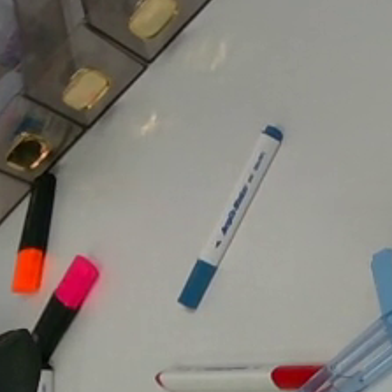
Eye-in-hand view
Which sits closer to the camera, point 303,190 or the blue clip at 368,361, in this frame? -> blue clip at 368,361
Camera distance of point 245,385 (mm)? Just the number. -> 369
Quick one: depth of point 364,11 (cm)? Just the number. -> 41.4
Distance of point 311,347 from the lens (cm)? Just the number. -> 35.1
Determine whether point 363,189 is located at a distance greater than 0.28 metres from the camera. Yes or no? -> Yes
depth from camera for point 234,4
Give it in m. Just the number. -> 0.512
